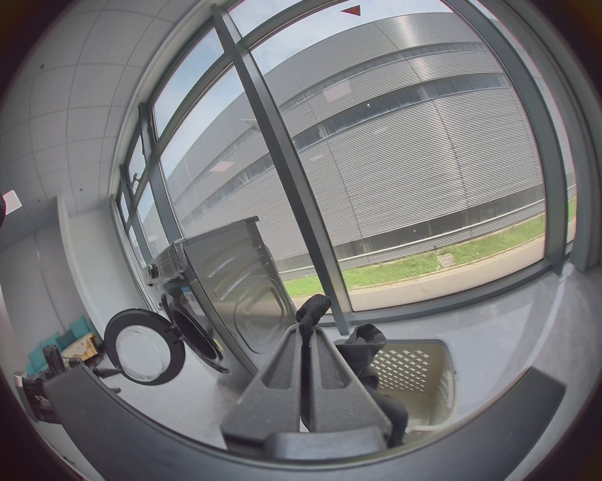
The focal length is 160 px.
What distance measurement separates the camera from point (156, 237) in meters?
1.997

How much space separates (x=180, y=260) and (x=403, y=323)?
1.093 metres

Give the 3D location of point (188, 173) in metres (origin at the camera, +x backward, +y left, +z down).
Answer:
(-1.232, 1.012, -0.598)

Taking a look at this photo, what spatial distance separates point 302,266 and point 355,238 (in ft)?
1.206

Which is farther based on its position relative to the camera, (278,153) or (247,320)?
(278,153)

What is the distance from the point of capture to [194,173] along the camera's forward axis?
120.4 cm

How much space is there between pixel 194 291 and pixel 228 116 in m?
1.146

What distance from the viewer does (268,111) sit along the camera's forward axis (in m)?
0.683

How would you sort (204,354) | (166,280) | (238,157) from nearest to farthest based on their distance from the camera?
(166,280)
(204,354)
(238,157)

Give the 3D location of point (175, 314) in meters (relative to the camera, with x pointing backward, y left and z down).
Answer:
(-0.620, 0.600, 0.360)

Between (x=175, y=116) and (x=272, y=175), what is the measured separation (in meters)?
1.232

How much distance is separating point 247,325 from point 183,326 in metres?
0.451

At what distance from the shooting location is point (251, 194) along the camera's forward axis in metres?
1.010

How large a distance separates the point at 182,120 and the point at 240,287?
164.2 cm

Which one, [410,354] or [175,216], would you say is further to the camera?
[175,216]

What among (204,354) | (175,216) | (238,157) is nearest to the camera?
(204,354)

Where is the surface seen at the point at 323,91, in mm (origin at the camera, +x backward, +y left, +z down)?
(-636, -113, -747)

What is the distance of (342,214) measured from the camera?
32.65 inches

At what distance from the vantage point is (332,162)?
75.8 cm

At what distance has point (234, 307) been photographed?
508 mm

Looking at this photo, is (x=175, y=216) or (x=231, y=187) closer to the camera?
(x=231, y=187)

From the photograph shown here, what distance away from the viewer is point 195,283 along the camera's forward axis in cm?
41.6

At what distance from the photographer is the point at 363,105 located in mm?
603
